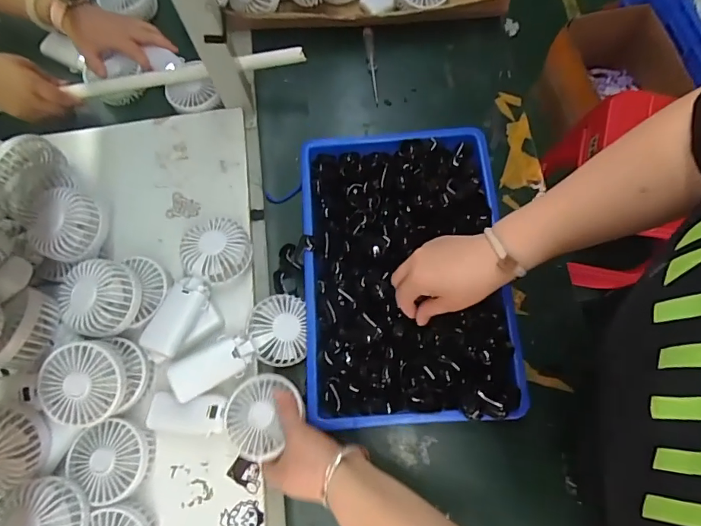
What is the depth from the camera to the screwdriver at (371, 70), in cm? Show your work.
Edges: (370, 27), (376, 106)
True span parallel to the image plane ≈ 12.6 cm
Span in the image = √((376 - 370)² + (106 - 27)²) = 79 px
Focal length ≈ 450 px
Distance from the camera = focal length · true span / span in the image = 450 · 12.6 / 79 = 71.8 cm
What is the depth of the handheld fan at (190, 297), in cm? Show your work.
Edges: (238, 223), (139, 344)
True span parallel to the image plane ≈ 19.6 cm
Span in the image = √((238 - 139)² + (344 - 223)²) = 156 px
Distance from the camera = focal length · true span / span in the image = 450 · 19.6 / 156 = 56.5 cm
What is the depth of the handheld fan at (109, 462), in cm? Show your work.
Edges: (152, 438), (90, 506)
True span parallel to the image plane ≈ 10.3 cm
Span in the image = √((152 - 90)² + (506 - 438)²) = 92 px
Distance from the camera = focal length · true span / span in the image = 450 · 10.3 / 92 = 50.4 cm
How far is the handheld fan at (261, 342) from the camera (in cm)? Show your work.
Edges: (167, 370), (306, 321)
True span parallel to the image plane ≈ 17.7 cm
Span in the image = √((306 - 167)² + (370 - 321)²) = 147 px
Distance from the camera = focal length · true span / span in the image = 450 · 17.7 / 147 = 54.2 cm
